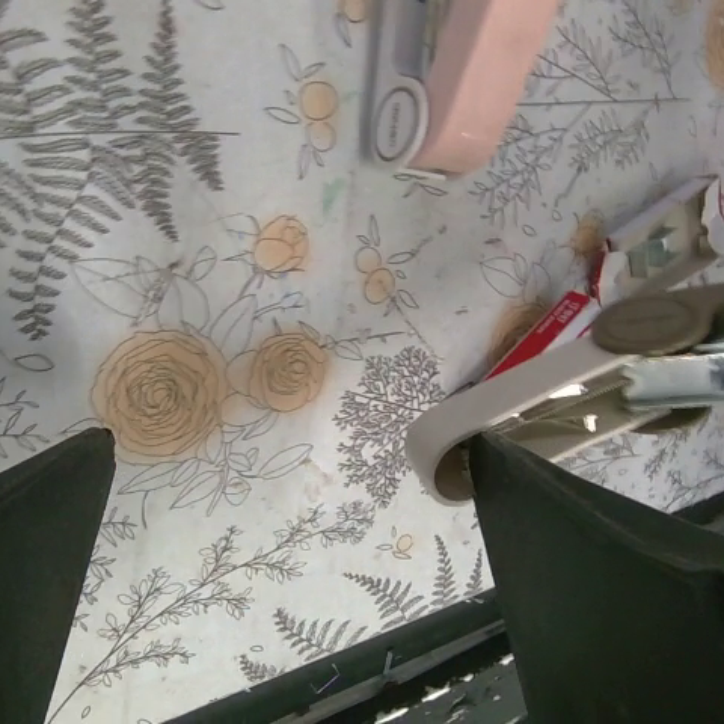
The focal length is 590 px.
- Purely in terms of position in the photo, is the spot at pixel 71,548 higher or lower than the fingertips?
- In the photo, the spot at pixel 71,548 appears lower than the fingertips.
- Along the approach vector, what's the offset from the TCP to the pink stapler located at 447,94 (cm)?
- Roughly 7.4 centimetres.
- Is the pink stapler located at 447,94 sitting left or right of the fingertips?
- Right for the pink stapler located at 447,94.
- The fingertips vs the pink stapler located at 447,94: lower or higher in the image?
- The fingertips are lower in the image.
